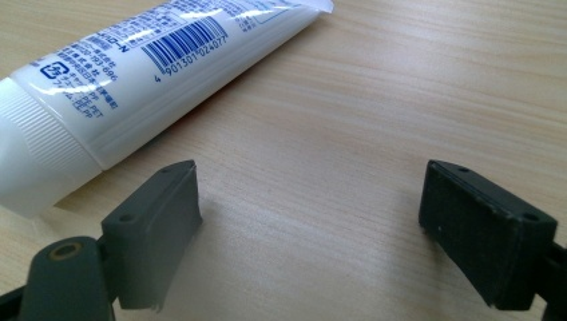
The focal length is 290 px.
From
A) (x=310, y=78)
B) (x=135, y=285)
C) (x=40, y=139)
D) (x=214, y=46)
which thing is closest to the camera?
(x=135, y=285)

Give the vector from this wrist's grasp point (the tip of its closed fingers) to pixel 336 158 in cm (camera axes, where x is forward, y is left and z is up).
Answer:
(0.2, -1.2, 0.7)

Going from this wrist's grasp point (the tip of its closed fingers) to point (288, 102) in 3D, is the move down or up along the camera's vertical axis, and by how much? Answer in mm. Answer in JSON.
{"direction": "up", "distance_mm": 32}

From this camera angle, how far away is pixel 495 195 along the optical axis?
6.6 centimetres

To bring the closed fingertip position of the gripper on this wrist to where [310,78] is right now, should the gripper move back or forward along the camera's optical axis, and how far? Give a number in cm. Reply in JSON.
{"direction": "forward", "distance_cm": 2.3}

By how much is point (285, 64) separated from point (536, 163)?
11.2cm

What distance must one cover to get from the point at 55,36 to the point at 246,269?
0.156 m

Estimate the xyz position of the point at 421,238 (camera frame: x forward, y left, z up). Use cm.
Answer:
(10.0, -4.8, -2.7)

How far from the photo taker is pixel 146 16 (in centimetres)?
10.7

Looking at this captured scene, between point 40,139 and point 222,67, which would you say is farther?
point 222,67

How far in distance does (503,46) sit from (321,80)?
0.311 ft

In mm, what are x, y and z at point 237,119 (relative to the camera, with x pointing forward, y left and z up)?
(124, 19, 17)

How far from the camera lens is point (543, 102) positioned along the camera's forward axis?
127 millimetres

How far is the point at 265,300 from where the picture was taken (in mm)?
92

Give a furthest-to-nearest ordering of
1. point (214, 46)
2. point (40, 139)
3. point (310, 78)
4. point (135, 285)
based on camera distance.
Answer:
point (310, 78), point (214, 46), point (40, 139), point (135, 285)

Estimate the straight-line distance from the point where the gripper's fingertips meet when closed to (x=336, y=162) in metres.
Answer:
0.013

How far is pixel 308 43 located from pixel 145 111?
8.8 centimetres

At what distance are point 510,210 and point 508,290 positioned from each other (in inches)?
0.68

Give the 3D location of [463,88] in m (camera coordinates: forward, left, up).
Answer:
(0.131, -0.082, 0.032)

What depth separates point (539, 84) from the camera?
132mm

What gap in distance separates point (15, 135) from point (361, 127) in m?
0.115

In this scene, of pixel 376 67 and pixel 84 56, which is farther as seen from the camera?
pixel 376 67

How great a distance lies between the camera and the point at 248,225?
10.3 centimetres

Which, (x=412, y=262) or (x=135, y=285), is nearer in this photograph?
(x=135, y=285)

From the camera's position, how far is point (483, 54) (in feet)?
0.465

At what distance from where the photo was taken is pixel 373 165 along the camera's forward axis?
11.3cm

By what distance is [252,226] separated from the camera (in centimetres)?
10.2
